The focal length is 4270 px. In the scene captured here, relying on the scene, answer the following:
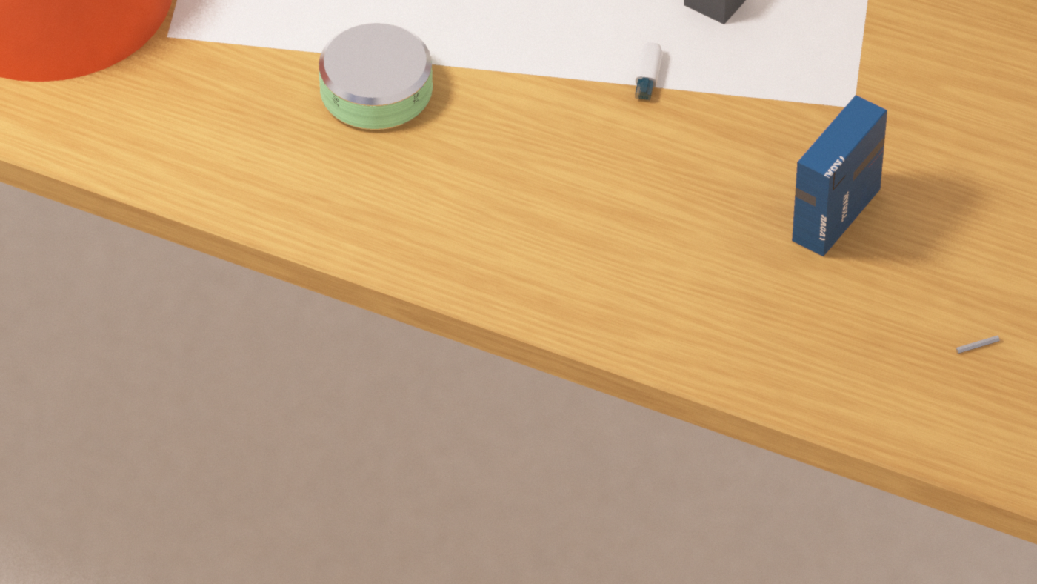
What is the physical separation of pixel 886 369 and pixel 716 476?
0.839m

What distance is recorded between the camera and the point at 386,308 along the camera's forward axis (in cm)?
311.6

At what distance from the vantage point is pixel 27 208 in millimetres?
4094

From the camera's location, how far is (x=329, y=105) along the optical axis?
3.205 metres

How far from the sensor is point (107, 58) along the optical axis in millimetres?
3240

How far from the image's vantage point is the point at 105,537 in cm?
383.9

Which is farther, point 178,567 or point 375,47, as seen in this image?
point 178,567

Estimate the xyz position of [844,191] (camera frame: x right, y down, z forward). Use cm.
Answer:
(23.6, -7.3, 309.5)

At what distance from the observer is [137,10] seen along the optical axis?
322.8cm

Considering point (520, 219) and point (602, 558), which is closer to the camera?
point (520, 219)

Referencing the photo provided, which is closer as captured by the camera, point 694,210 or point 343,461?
point 694,210

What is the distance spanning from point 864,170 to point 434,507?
86.3cm

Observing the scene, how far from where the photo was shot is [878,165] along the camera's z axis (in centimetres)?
313.6

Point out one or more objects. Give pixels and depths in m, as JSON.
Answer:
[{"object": "box", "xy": [838, 175], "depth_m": 3.069}, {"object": "plug", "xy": [647, 70], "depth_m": 3.226}]

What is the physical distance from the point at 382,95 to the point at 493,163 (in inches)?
3.81

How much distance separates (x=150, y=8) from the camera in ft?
10.646

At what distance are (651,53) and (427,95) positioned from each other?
0.174 m

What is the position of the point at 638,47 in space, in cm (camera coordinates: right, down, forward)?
(9.1, -18.7, 325.9)
